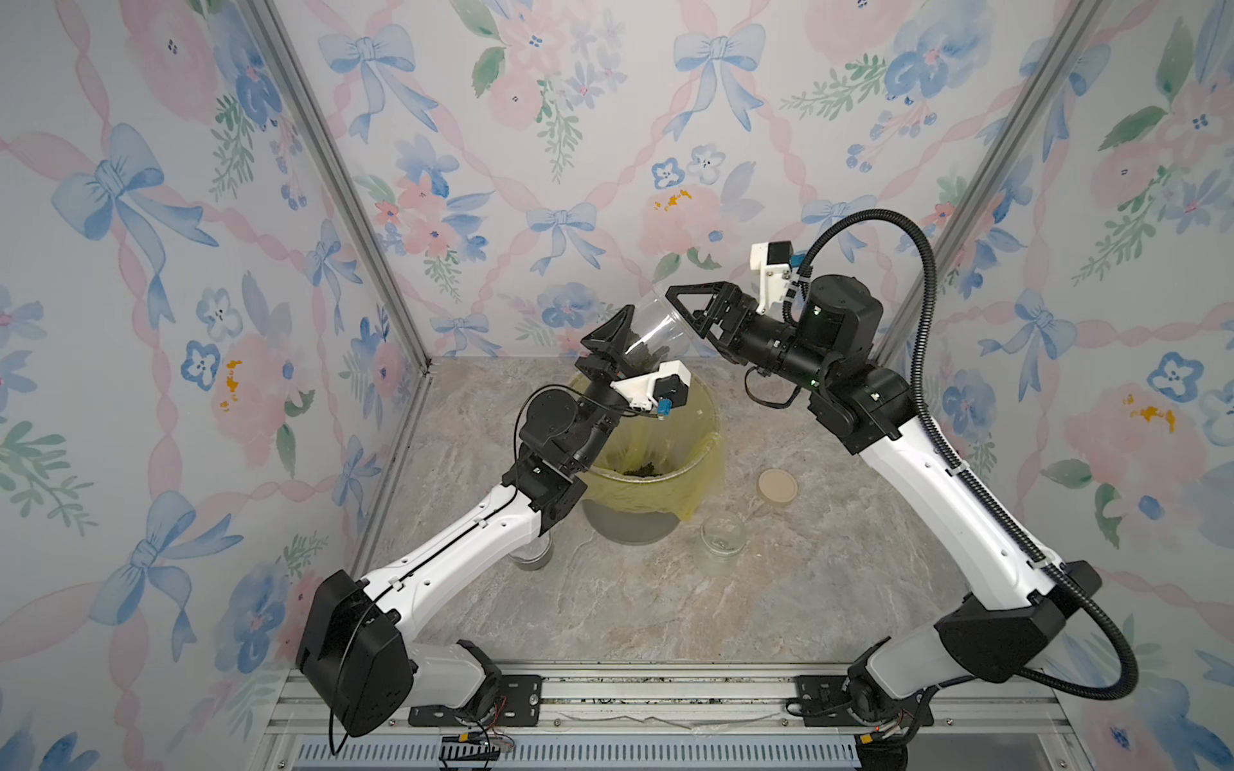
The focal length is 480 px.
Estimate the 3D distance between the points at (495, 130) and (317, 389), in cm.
55.6
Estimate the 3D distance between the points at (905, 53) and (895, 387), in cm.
64.1
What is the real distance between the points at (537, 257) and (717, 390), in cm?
52.4
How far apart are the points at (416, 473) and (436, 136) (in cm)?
65.7
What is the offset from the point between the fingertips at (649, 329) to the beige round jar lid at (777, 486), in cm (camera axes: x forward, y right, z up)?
35.2, 28.4, -26.4
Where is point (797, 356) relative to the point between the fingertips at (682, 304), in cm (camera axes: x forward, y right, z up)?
-9.7, 11.4, -7.8
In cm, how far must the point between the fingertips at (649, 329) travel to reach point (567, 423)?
20.7
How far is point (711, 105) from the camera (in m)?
0.83
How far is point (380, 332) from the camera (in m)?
1.09
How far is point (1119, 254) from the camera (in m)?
0.67
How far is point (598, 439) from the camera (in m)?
0.59
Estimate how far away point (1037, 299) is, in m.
0.80
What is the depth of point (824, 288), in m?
0.47
